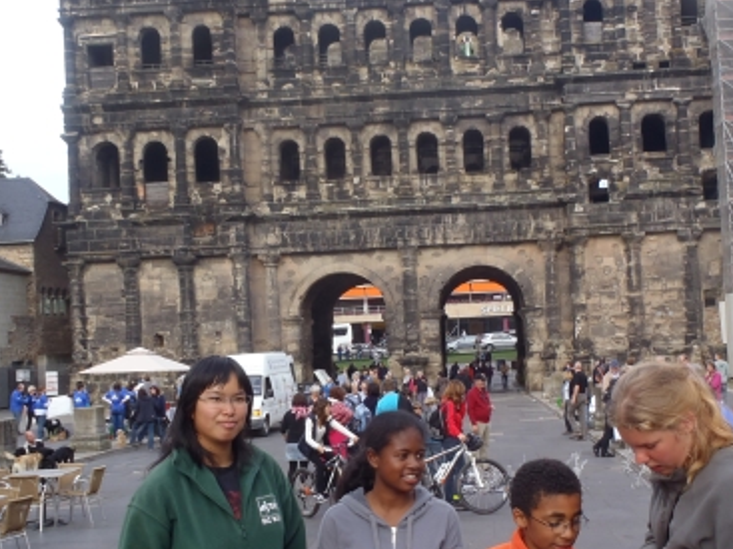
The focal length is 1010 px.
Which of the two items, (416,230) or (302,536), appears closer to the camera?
(302,536)

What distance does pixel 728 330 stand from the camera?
1320 inches

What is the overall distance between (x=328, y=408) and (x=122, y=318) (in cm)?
2364

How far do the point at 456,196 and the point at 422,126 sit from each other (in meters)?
2.82

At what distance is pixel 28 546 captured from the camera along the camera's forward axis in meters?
11.2

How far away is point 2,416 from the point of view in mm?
38928

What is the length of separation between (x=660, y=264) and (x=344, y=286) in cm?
1276

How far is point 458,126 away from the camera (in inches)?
1409

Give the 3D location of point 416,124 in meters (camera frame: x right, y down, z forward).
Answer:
(1.78, -5.31, 35.96)

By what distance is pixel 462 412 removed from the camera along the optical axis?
1372cm

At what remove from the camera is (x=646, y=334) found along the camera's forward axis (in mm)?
34141

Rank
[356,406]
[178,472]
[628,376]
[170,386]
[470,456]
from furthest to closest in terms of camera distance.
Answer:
1. [170,386]
2. [356,406]
3. [470,456]
4. [178,472]
5. [628,376]

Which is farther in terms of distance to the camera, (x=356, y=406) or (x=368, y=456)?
(x=356, y=406)

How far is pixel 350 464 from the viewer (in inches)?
161

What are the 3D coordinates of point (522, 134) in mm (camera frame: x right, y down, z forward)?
(5691, -5101, 36738)

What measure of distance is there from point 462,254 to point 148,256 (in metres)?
10.9

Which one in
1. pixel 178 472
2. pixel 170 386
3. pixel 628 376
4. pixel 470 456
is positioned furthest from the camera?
pixel 170 386

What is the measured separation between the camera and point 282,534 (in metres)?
3.68

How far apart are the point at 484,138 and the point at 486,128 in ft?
1.19

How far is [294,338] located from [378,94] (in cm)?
905

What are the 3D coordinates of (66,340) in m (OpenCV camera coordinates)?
(-13.85, 3.07, 47.54)

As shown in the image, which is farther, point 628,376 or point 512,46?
point 512,46

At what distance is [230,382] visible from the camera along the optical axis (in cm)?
369
